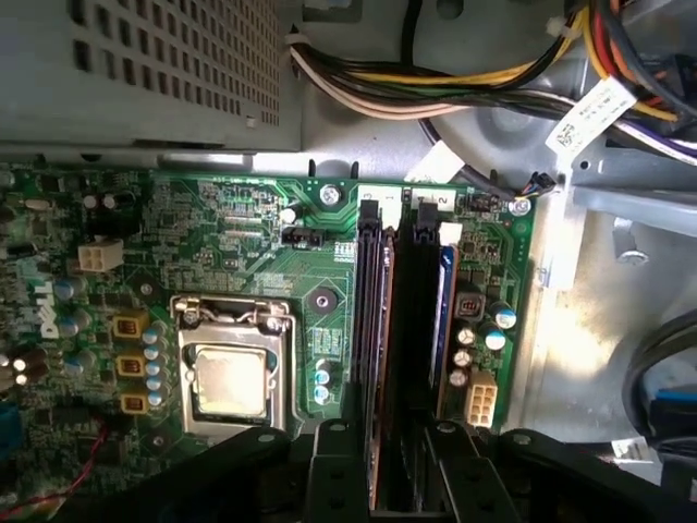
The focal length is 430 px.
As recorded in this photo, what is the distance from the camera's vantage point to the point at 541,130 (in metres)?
0.166

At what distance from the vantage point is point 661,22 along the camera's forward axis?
0.358 ft

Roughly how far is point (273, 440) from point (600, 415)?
0.574 ft

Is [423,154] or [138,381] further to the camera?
[138,381]

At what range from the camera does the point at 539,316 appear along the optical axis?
0.189 m

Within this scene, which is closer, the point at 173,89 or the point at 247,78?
the point at 173,89

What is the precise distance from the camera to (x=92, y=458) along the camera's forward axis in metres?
0.204

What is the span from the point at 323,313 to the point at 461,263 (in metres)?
0.059

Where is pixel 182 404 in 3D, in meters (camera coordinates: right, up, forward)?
(-0.074, -0.061, 0.189)

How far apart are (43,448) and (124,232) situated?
12.2cm

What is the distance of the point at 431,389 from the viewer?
6.00 inches

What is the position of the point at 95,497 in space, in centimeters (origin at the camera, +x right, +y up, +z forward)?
(-12.7, -11.5, 21.2)

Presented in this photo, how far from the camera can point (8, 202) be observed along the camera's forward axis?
0.575ft

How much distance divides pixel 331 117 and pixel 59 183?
0.113m

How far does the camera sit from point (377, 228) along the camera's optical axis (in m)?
0.159

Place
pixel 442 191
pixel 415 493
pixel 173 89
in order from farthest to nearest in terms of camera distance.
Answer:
pixel 442 191
pixel 415 493
pixel 173 89

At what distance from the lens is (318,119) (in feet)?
0.554

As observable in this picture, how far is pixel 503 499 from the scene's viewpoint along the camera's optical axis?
0.252 ft

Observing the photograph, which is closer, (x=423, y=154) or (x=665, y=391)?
(x=423, y=154)

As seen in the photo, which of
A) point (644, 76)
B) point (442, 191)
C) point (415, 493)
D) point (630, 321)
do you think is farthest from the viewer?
point (630, 321)

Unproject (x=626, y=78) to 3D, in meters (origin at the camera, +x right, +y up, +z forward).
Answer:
(0.081, 0.054, 0.124)

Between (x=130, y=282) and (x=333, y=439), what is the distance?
0.121 meters

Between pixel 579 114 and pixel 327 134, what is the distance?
0.292 ft
